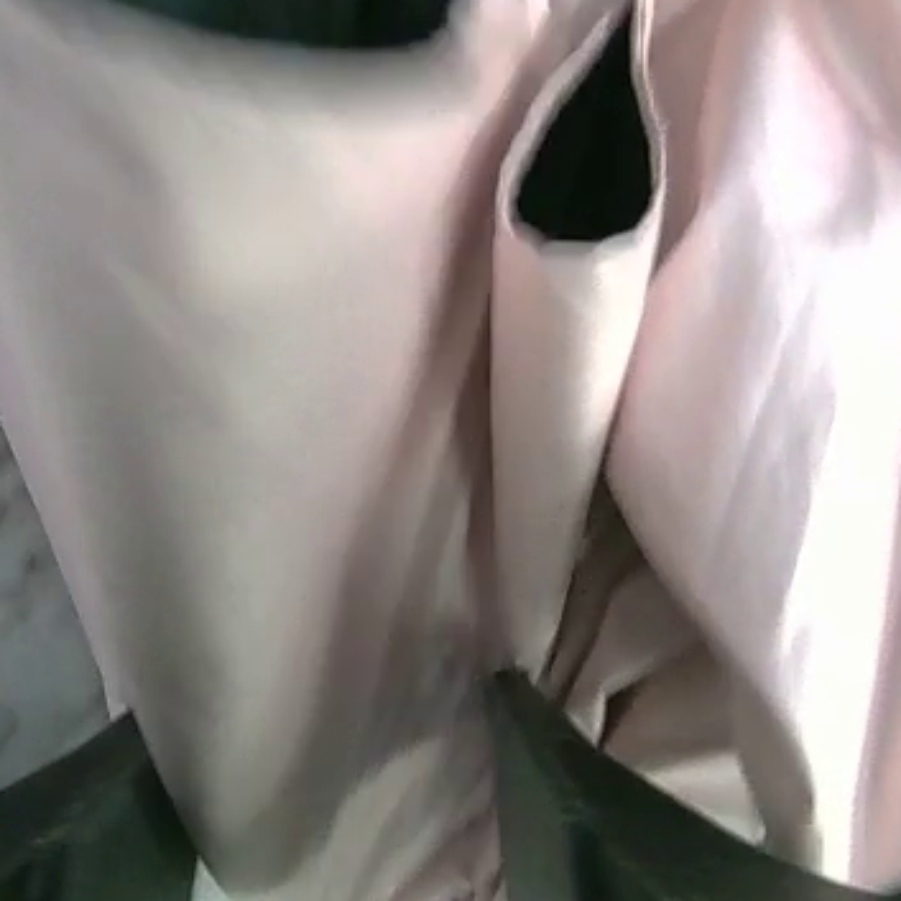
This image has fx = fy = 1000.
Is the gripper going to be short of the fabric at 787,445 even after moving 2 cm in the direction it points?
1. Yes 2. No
2.
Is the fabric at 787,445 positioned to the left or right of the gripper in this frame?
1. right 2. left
1.
